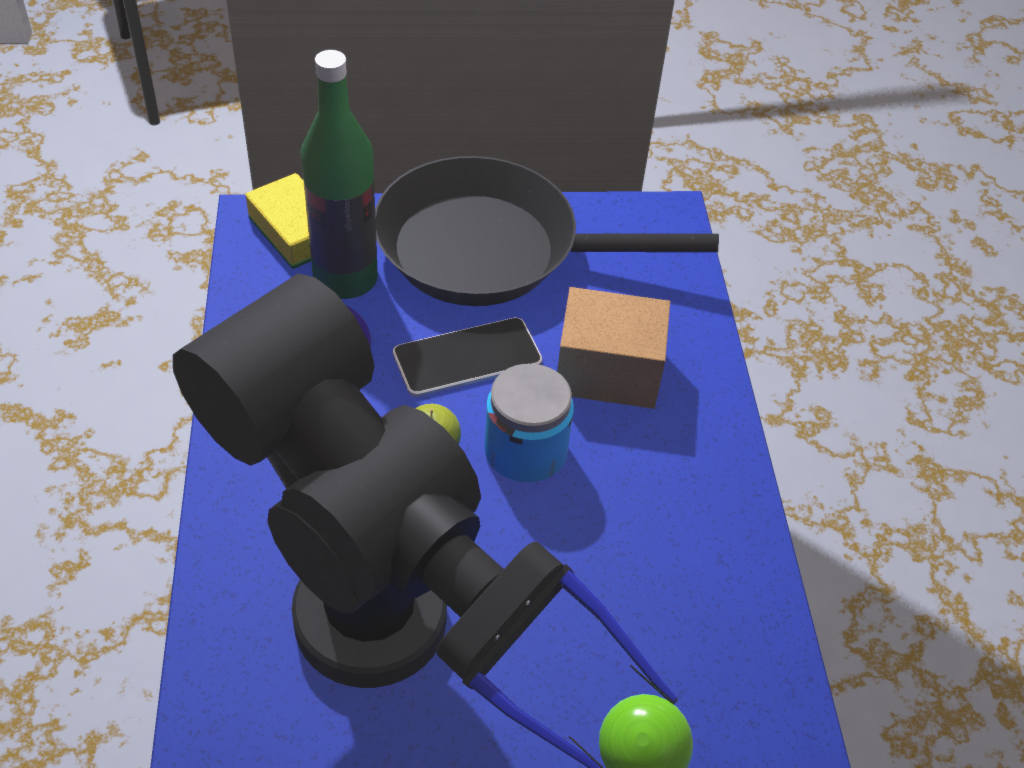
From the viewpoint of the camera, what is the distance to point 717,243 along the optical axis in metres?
1.422

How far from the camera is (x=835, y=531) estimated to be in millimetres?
2360

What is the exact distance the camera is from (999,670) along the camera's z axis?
7.170 ft

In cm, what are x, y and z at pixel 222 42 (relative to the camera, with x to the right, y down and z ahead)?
(-76.5, -90.3, 327.5)

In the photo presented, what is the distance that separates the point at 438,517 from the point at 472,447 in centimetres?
36.2

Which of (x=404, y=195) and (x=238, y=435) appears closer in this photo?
(x=238, y=435)

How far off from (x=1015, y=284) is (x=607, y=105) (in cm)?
138.3

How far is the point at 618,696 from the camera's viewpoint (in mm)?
1127

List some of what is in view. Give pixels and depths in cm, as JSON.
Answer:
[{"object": "bottle", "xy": [339, 187], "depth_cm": 130.6}, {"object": "pan", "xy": [492, 230], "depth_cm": 151.6}]

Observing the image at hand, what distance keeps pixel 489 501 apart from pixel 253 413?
1.273ft

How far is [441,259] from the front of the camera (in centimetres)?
147.8

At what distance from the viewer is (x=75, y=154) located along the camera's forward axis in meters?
2.952

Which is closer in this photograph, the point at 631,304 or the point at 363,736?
the point at 363,736

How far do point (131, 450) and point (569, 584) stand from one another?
5.448 ft

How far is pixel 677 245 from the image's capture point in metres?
1.432

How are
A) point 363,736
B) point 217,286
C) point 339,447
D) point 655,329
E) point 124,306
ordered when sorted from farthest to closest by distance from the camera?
point 124,306, point 217,286, point 655,329, point 363,736, point 339,447

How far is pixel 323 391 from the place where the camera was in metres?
0.958

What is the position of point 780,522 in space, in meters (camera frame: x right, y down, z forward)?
(0.273, 0.141, 1.261)
